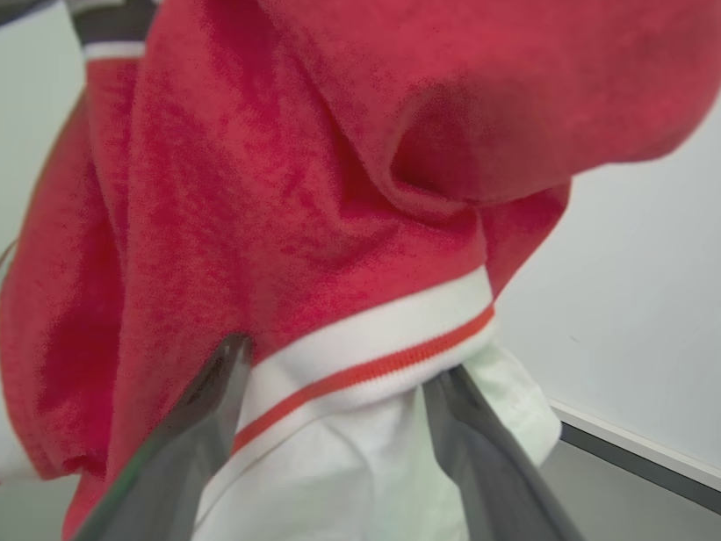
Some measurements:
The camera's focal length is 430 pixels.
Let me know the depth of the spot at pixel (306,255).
8.8 centimeters
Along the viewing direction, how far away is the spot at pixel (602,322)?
62.5 centimeters
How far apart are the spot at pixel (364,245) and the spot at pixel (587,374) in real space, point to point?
69.7 centimeters
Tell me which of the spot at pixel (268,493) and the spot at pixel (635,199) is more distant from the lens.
the spot at pixel (635,199)
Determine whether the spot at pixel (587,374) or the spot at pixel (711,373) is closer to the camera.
the spot at pixel (711,373)
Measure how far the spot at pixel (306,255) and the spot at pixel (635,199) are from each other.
58.3 centimeters
